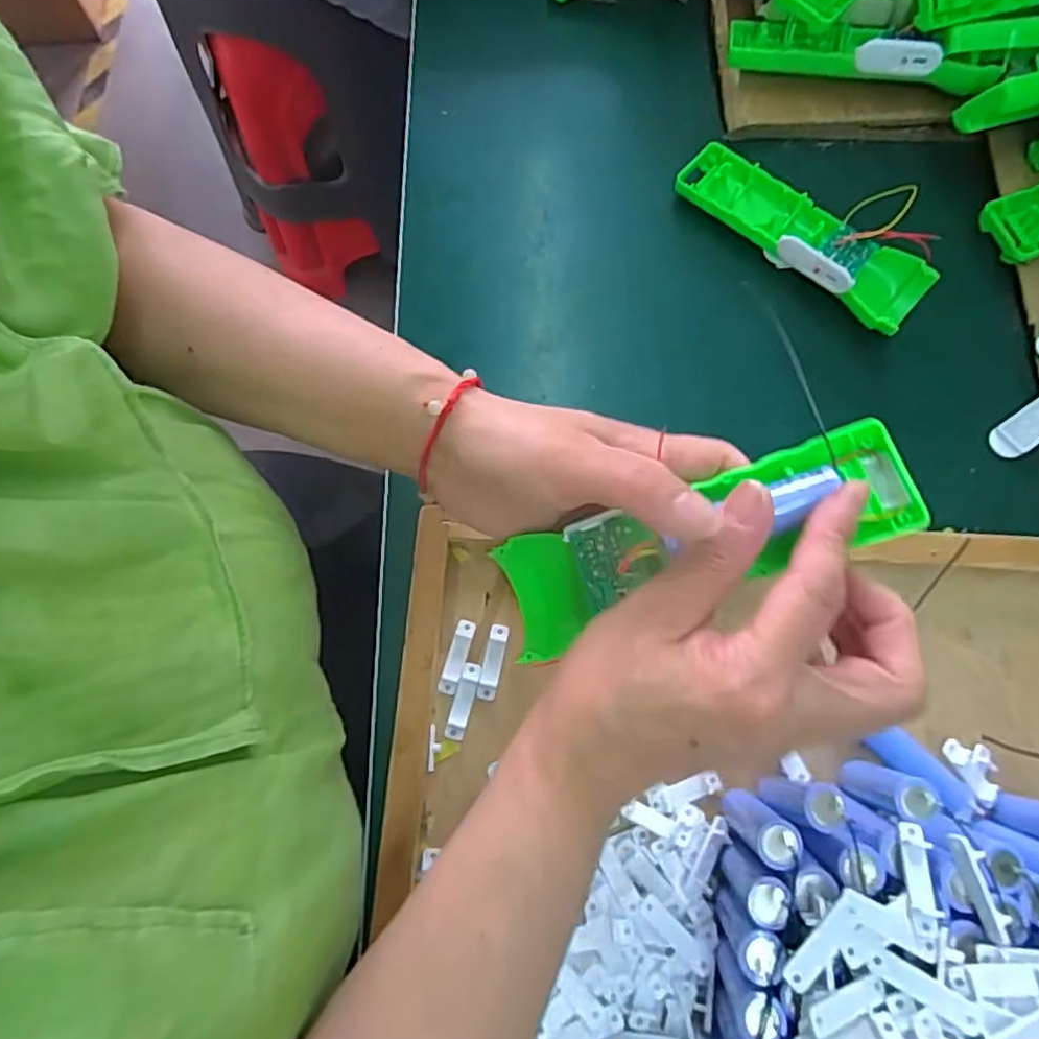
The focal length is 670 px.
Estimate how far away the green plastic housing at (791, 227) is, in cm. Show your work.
Edge pixels: (698, 152), (917, 305)
Physical size ≈ 17.0 cm
Size in pixels = √((917 − 698)² + (305 − 152)²) = 267 px
Distance from the camera = focal length × physical size / size in pixels = 670 × 17.0 / 267 = 42.7 cm
